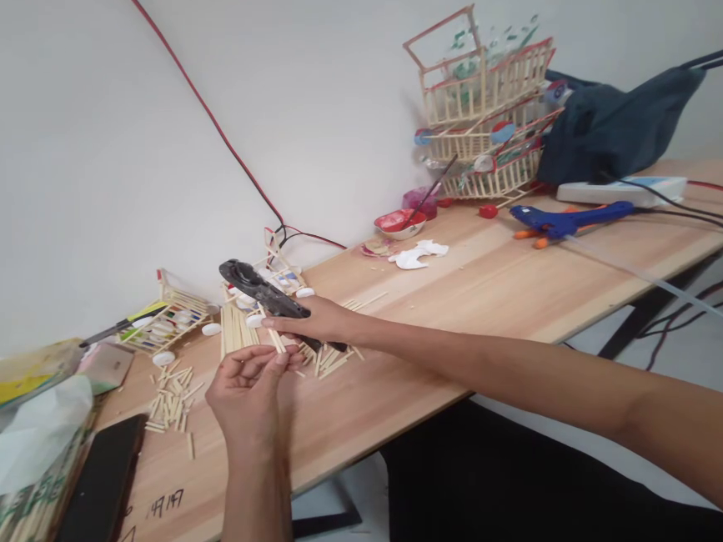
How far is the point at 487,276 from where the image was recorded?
0.401 metres

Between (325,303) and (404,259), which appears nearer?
(325,303)

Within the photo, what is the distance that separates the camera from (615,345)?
2.167 ft

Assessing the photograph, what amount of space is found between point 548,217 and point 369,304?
0.305 meters

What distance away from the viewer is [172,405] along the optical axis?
0.347 m

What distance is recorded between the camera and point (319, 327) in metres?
0.276

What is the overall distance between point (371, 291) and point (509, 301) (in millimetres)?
188

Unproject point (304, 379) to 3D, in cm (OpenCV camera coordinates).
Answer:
(-7.3, 18.6, 32.8)

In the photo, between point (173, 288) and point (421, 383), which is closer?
point (421, 383)

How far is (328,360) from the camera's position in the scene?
0.344 meters

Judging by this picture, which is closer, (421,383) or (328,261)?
(421,383)

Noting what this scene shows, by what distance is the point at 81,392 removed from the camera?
354mm

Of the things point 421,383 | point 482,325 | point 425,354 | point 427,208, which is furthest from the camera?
point 427,208

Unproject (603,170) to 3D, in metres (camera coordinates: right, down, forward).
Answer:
(0.346, -0.190, 0.432)

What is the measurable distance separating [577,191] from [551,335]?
13.12 inches

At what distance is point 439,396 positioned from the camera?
27.8 cm

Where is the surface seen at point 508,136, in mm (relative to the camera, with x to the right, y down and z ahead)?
(195, -239, 391)

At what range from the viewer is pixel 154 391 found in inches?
14.99

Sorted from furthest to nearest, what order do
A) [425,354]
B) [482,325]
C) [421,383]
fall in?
1. [482,325]
2. [421,383]
3. [425,354]

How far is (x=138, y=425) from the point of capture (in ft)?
1.064

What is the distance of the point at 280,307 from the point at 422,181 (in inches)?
17.62

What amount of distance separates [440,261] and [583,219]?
0.192 meters

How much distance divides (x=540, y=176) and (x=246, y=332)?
61.0cm
